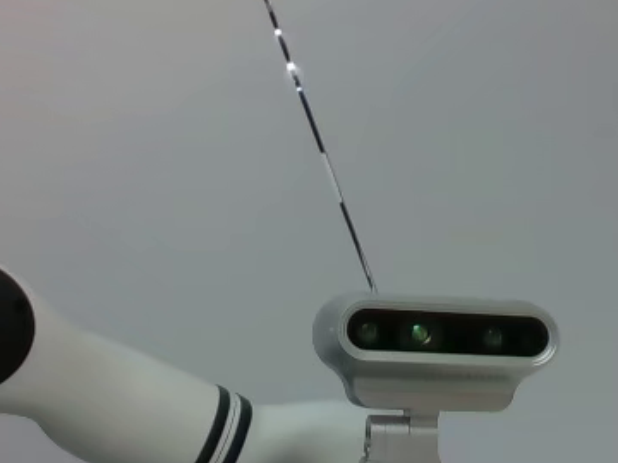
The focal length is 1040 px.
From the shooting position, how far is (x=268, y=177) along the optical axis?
837 mm

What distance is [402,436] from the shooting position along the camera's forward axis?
0.442m

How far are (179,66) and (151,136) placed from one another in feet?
0.193

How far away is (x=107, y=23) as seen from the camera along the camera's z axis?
83.6 cm

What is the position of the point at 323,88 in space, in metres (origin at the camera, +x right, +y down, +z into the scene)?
(0.012, -0.114, 0.841)

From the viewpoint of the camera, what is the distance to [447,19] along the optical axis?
848 millimetres

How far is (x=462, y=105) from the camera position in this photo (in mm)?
846

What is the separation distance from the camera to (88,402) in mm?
487

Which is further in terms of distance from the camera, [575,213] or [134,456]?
[575,213]

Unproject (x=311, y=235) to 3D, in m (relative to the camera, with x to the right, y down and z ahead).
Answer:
(0.002, 0.003, 0.836)

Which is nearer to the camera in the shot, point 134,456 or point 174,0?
point 134,456

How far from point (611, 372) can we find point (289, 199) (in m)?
0.303

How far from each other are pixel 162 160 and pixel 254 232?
0.090 metres

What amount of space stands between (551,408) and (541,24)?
1.037ft

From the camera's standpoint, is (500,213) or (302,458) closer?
(302,458)

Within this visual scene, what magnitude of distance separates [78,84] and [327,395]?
1.013ft

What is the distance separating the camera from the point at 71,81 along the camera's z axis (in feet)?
2.733

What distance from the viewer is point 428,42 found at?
0.846 m

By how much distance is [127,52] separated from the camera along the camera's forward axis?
2.742ft

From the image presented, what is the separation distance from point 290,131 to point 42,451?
31.6cm

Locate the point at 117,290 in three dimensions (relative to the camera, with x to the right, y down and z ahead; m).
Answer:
(-0.148, 0.047, 0.829)
